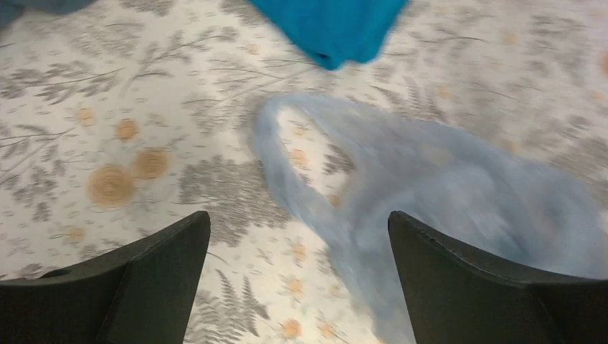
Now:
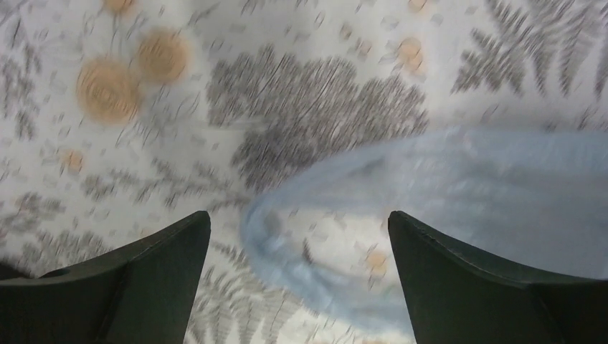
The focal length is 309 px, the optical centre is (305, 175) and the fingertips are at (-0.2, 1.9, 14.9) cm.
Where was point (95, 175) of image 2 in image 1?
[92, 244]
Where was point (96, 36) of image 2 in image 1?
[107, 153]
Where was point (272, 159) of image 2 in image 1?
[222, 223]
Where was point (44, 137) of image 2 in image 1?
[56, 219]
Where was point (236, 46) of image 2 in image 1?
[199, 156]
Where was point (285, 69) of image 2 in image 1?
[229, 168]
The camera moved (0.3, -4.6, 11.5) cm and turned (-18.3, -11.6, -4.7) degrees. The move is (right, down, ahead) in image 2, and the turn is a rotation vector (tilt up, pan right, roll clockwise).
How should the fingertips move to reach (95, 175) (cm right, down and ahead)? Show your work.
In image 1: (92, 244)
Lens distortion: small
Corrected for the turn = (92, 244) rotated by (18.3, 11.6, 4.7) degrees = (175, 129)
Disparity in x = 175 - 95 = 80 px
Pixels from centre = 175 - 305 = -130 px
Depth = (focal length × move right - pixels from centre × move ahead) / disparity = (309 × 0.3 - (-130) × 11.5) / 80 = (92.7 - (-1495)) / 80 = 1587.7 / 80 = 19.8 cm
Right of the camera ≈ -13.6 cm
Down from the camera ≈ 0.0 cm
Offset = (right, down, depth) - fingertips = (-13.6, 0.0, 19.8) - (-0.2, 1.9, 14.9) = (-13.4, -1.9, 4.9) cm
Is that point where the fingertips would close? no
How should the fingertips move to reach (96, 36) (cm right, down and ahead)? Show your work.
In image 1: (107, 153)
Lens distortion: small
Corrected for the turn = (107, 153) rotated by (18.3, 11.6, 4.7) degrees = (181, 42)
Disparity in x = 181 - 96 = 85 px
Pixels from centre = 181 - 305 = -124 px
Depth = (focal length × move right - pixels from centre × move ahead) / disparity = (309 × 0.3 - (-124) × 11.5) / 85 = (92.7 - (-1426)) / 85 = 1518.7 / 85 = 17.9 cm
Right of the camera ≈ -12.3 cm
Down from the camera ≈ -8.2 cm
Offset = (right, down, depth) - fingertips = (-12.3, -8.2, 17.9) - (-0.2, 1.9, 14.9) = (-12.1, -10.1, 3.0) cm
Is that point where the fingertips would close? no
